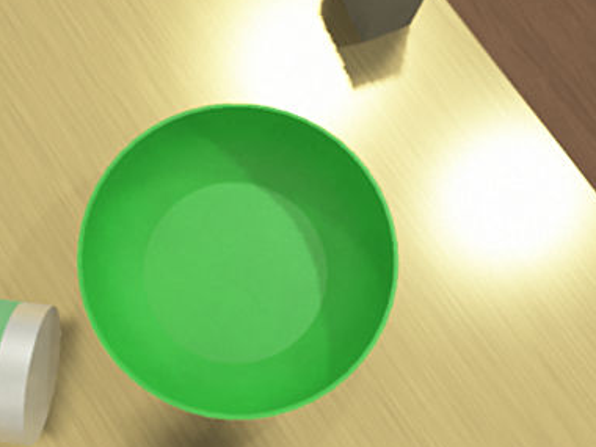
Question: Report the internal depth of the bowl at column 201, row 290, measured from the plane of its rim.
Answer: 50 mm.

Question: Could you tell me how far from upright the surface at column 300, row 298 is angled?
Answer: 90 deg.

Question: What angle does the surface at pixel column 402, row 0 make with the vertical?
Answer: 0 deg.

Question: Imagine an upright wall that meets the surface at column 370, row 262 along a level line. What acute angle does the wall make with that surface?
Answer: 27 deg.

